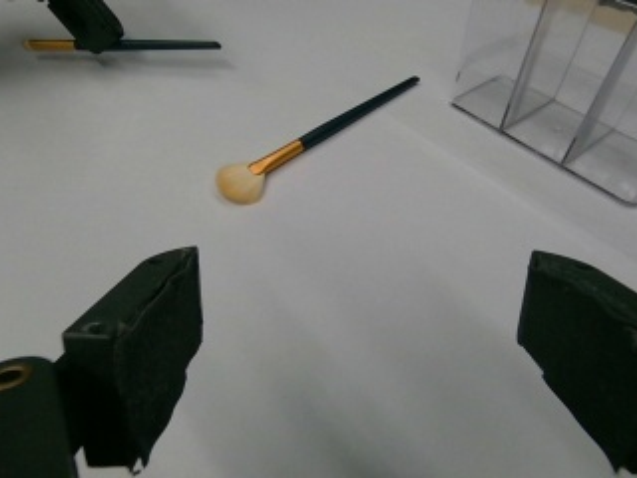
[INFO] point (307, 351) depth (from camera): 6.8 inches.
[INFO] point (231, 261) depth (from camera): 8.0 inches.
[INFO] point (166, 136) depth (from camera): 10.6 inches.
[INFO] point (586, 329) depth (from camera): 3.1 inches.
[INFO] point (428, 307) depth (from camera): 7.3 inches.
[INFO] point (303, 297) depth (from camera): 7.5 inches.
